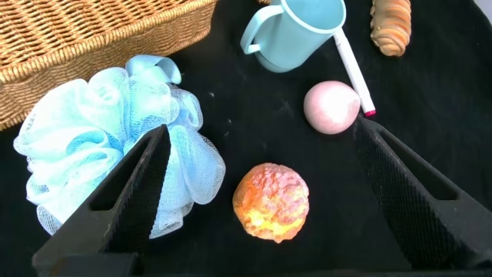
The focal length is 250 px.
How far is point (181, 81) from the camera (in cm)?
28.1
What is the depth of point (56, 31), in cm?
24.5
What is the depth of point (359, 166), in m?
0.326
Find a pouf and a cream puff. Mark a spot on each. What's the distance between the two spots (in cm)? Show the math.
Pouf: at (108, 146), depth ≈ 14.8 cm
Cream puff: at (270, 202), depth ≈ 22.3 cm
Difference across the image ≈ 11.9 cm
Depth difference = 22.3 - 14.8 = 7.5 cm
Total distance = sqrt(difference across the image^2 + depth difference^2) = sqrt(11.9^2 + 7.5^2) = 14.1 cm
